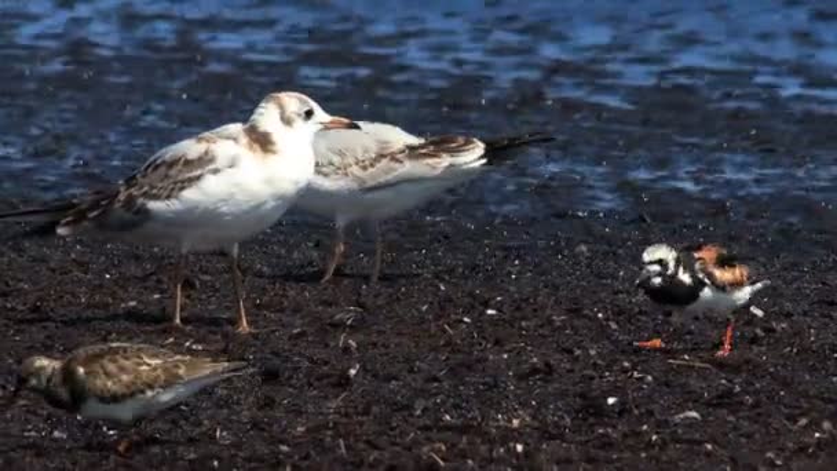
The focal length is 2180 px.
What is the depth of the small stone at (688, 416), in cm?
1026.6
